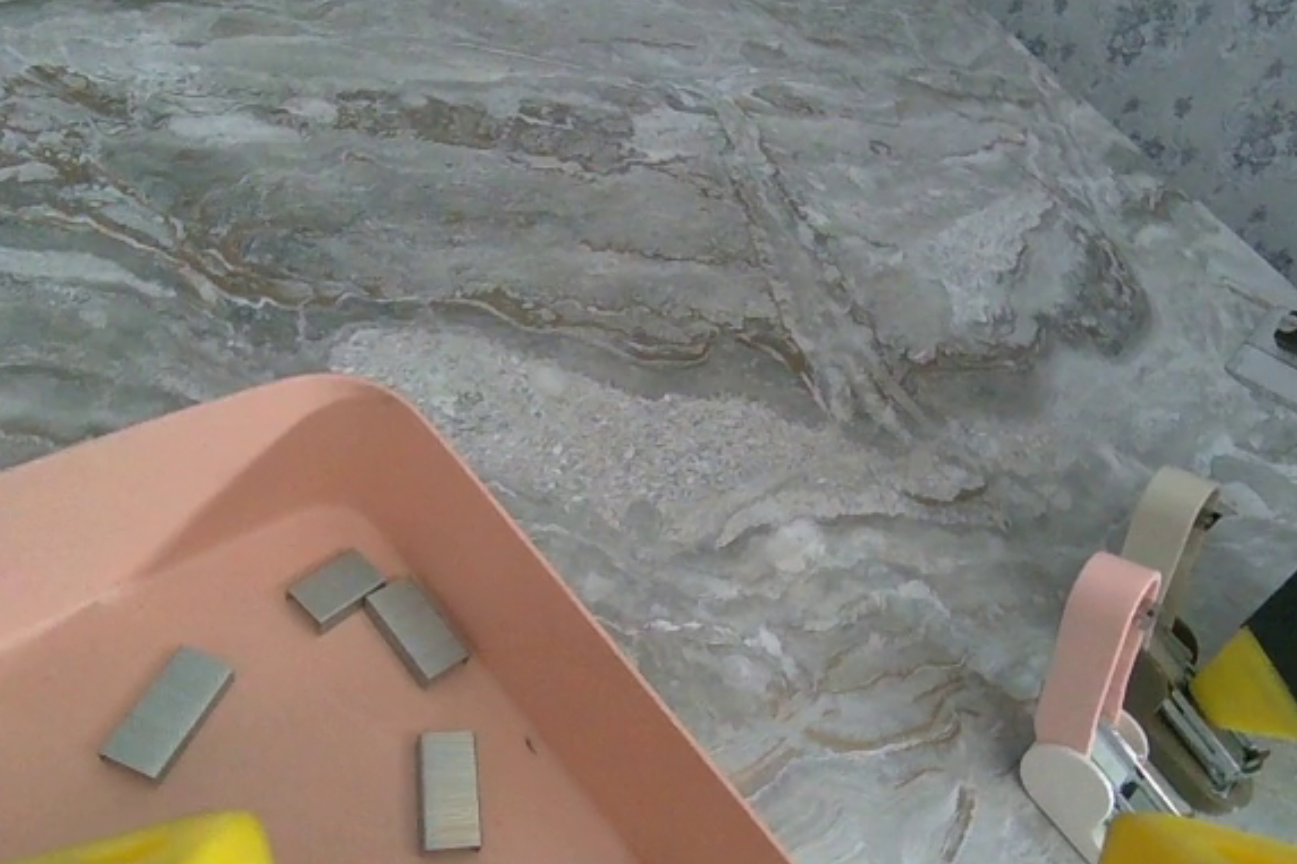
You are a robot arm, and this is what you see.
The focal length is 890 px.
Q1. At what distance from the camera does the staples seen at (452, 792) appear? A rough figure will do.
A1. Somewhere near 8 inches.

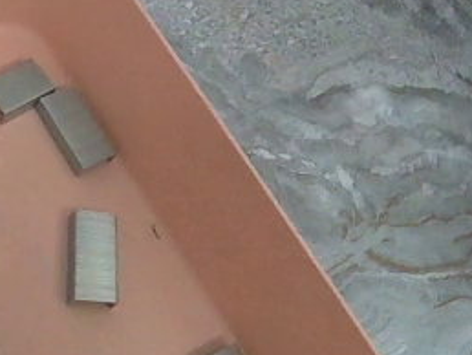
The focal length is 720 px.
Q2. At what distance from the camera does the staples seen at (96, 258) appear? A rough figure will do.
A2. Somewhere near 8 inches.

